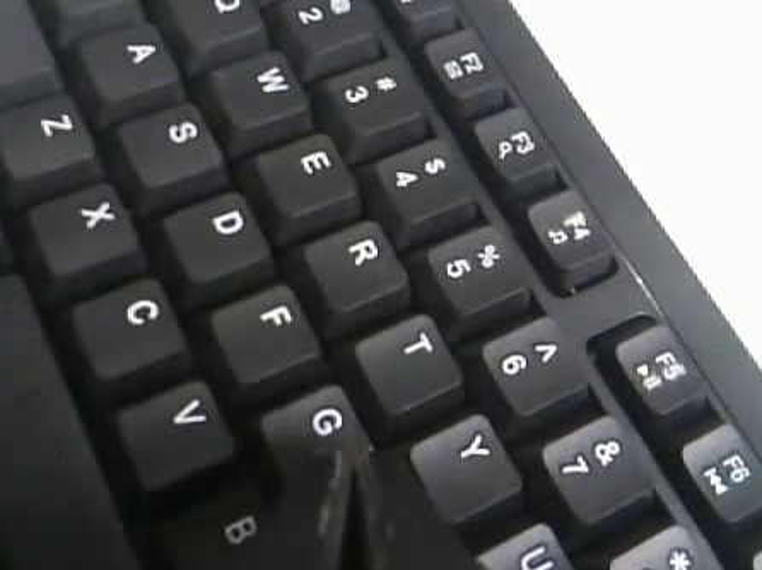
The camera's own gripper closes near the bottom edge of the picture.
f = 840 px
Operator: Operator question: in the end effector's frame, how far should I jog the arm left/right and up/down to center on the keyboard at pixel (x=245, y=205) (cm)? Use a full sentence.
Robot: The sideways and vertical offset from the gripper's axis to the keyboard at pixel (x=245, y=205) is 1.8 cm left and 4.2 cm up.
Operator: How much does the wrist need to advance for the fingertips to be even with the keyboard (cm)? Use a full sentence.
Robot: The axial distance from the jaws to the keyboard is 4.1 cm.
